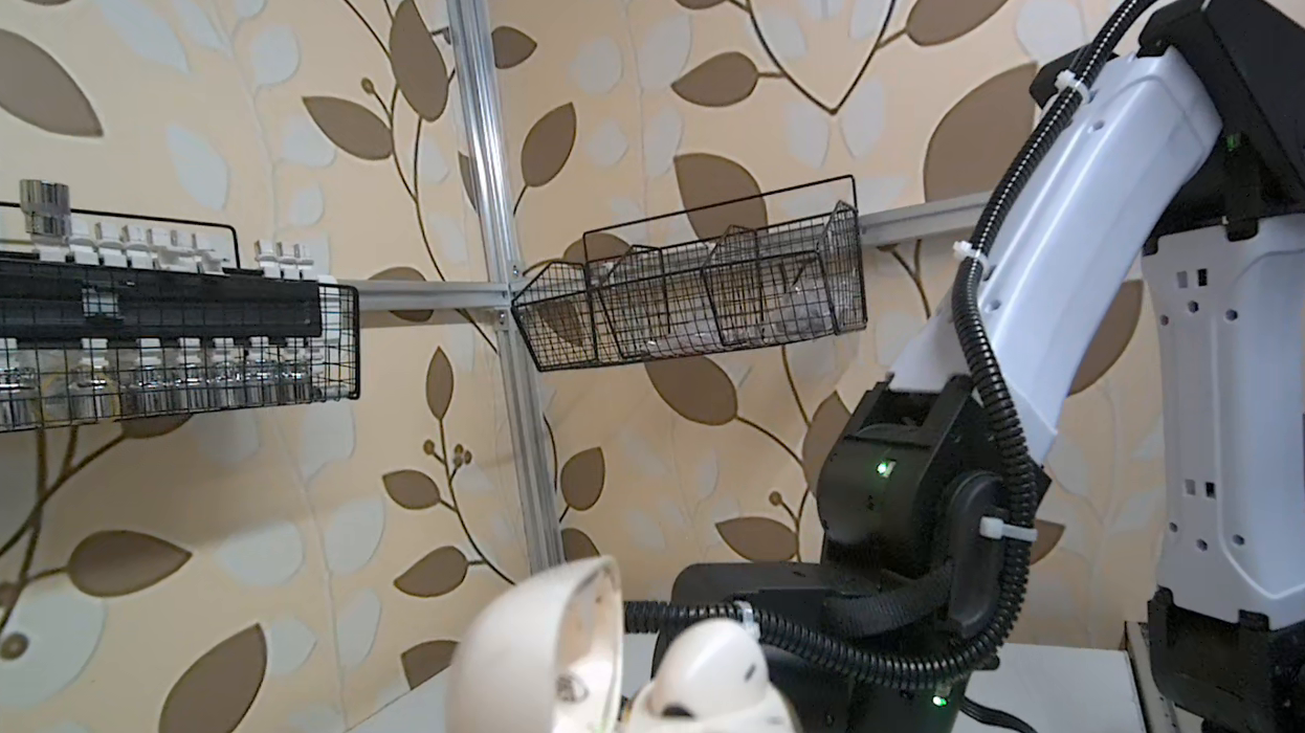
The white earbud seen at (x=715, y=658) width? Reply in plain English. The estimated width of the white earbud seen at (x=715, y=658) is 1.3 centimetres.
